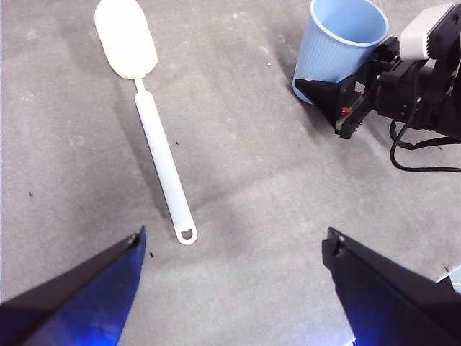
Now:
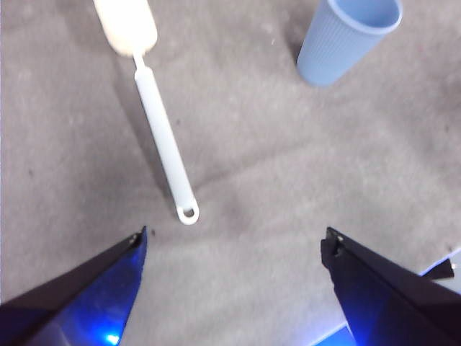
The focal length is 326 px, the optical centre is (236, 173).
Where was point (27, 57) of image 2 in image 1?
[28, 80]
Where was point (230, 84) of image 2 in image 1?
[227, 106]
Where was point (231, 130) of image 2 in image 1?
[229, 151]
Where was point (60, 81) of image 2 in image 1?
[61, 103]
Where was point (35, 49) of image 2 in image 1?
[37, 72]
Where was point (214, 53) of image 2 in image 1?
[212, 75]
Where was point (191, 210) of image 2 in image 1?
[189, 230]
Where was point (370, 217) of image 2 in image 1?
[367, 236]
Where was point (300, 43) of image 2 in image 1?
[294, 64]
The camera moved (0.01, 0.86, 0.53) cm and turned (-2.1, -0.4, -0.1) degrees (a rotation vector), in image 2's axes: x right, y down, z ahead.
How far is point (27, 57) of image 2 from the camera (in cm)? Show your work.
In image 1: (28, 80)
Lens distortion: small
With the camera's turn undone = (28, 80) rotated by (2.1, 0.4, 0.1) degrees = (29, 67)
Disparity in y = 67 - 57 = 10 px
Pixels from centre = 67 - 173 = -106 px
Depth = (focal length * move down - pixels from centre * move ahead) / disparity = (326 * 0.86 - (-106) * 0.53) / 10 = (280.36 - (-56.18)) / 10 = 336.54 / 10 = 33.7 cm
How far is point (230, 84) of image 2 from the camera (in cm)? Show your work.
In image 1: (227, 106)
Lens distortion: small
With the camera's turn undone = (227, 106) rotated by (2.1, 0.4, 0.1) degrees = (229, 93)
Disparity in y = 93 - 84 = 9 px, too small to triangulate
Depth: about 38.3 cm
